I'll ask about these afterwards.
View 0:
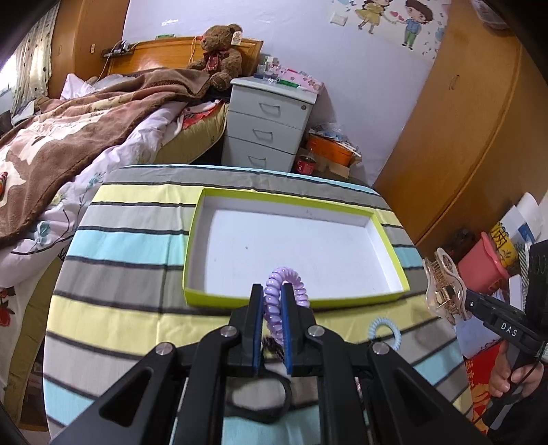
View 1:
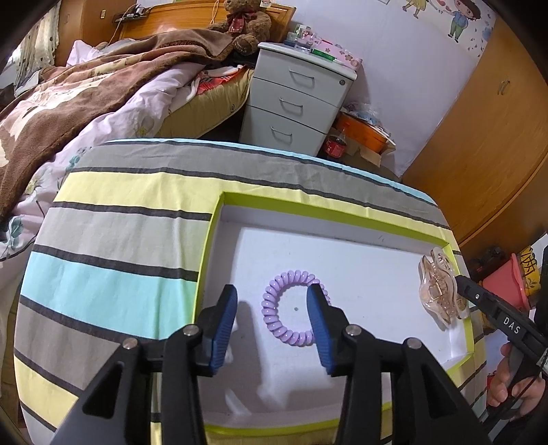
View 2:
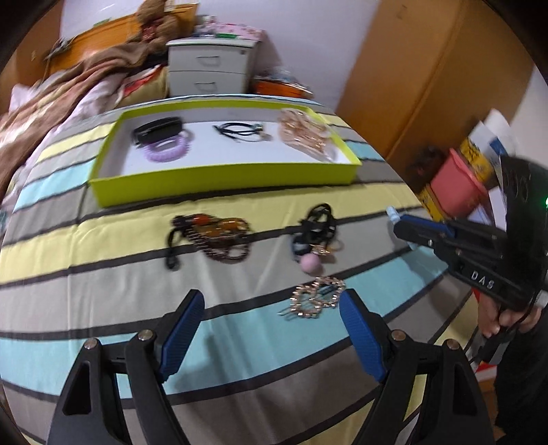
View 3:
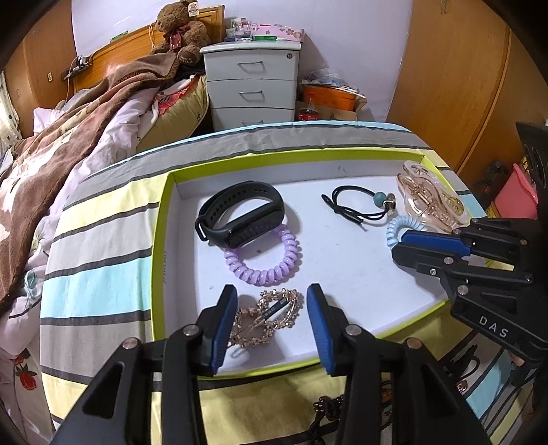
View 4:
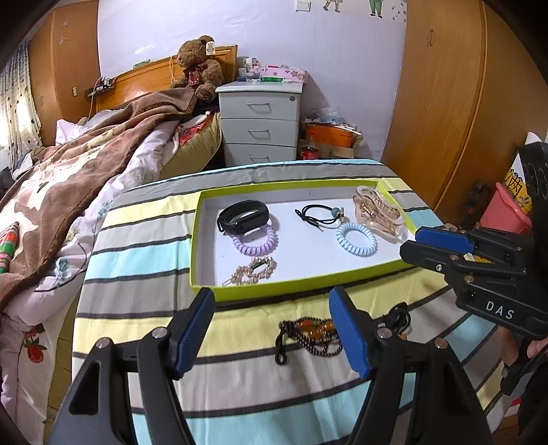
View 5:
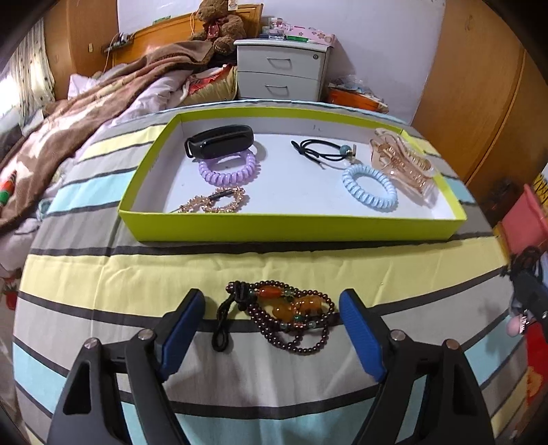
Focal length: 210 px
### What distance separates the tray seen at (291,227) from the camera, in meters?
0.124 metres.

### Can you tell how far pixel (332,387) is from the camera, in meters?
0.092 metres.

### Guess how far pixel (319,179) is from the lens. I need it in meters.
0.178 metres.

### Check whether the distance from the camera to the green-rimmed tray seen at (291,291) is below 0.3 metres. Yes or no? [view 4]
Yes.

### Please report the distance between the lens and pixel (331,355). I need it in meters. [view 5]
0.103 metres.

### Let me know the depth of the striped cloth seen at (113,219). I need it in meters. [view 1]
0.142 metres.

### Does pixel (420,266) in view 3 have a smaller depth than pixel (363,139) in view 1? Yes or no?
Yes.

